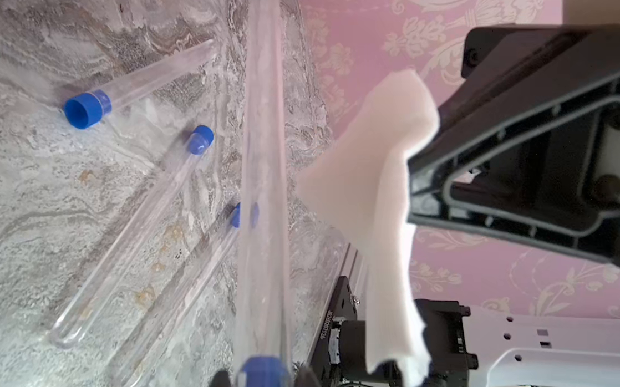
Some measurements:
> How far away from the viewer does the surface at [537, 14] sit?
0.563 m
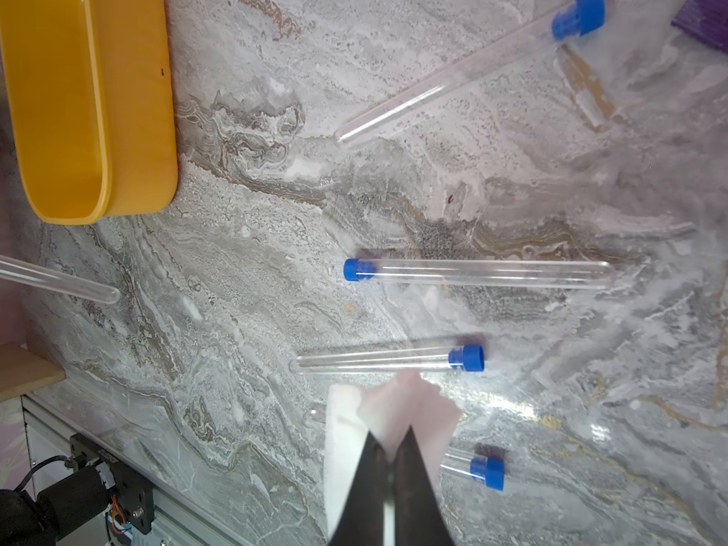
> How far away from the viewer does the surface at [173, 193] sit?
0.317 m
